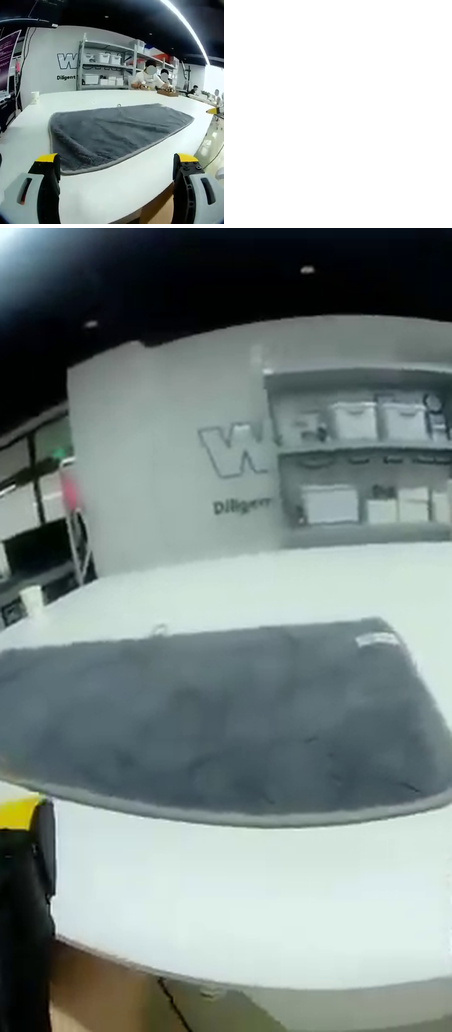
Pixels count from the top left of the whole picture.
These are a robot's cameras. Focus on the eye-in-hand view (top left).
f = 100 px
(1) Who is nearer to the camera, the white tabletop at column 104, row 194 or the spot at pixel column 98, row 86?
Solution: That's the white tabletop at column 104, row 194.
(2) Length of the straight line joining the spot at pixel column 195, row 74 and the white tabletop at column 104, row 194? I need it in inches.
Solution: About 275.4 in apart.
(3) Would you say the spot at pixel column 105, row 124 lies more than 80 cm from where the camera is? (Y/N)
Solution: N
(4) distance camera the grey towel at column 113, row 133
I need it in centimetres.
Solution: It's roughly 29.5 cm from the lens.
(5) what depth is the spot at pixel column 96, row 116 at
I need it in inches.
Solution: It's 16.0 in away.
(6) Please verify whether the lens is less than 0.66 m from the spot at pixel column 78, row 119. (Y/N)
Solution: Y
